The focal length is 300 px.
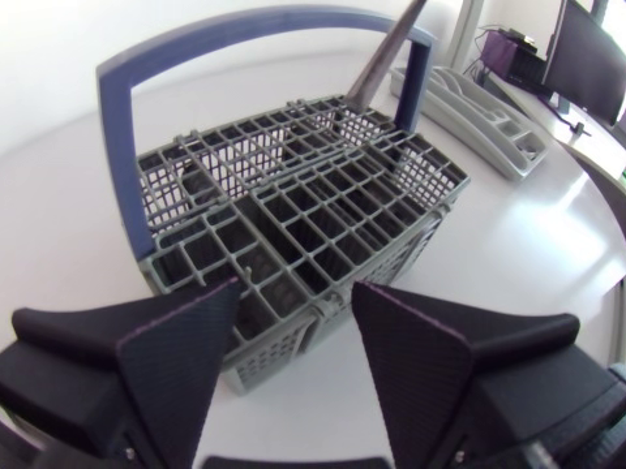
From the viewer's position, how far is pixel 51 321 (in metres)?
0.04

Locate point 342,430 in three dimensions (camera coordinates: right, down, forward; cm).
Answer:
(2.4, 14.8, 18.7)

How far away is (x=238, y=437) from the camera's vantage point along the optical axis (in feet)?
0.57

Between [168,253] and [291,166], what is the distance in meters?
0.09

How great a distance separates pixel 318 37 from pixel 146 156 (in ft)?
2.29

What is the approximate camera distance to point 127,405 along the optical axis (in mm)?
37

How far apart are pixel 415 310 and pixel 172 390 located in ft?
0.19

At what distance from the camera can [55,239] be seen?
23.8 cm

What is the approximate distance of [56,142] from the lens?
13.30 inches

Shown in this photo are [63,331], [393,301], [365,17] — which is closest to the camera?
[63,331]

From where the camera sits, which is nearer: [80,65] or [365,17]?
[365,17]

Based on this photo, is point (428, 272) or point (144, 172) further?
point (428, 272)

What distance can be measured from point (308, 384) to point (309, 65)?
65.8 centimetres

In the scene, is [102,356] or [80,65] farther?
[80,65]

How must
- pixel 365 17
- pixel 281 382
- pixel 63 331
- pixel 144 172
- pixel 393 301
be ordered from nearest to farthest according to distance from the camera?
pixel 63 331
pixel 393 301
pixel 365 17
pixel 144 172
pixel 281 382

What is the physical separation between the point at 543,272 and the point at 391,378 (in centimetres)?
37.7

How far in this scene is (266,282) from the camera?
4.98 inches

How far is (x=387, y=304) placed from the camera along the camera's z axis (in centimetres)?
7.9

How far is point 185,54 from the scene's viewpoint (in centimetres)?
7.6

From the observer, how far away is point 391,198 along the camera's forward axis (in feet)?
0.57

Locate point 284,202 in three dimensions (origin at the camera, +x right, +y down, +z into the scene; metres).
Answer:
(-0.015, -0.017, 0.158)

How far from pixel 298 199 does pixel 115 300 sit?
194 mm

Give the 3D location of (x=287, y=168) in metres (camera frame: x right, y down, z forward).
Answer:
(-0.015, -0.039, 0.174)
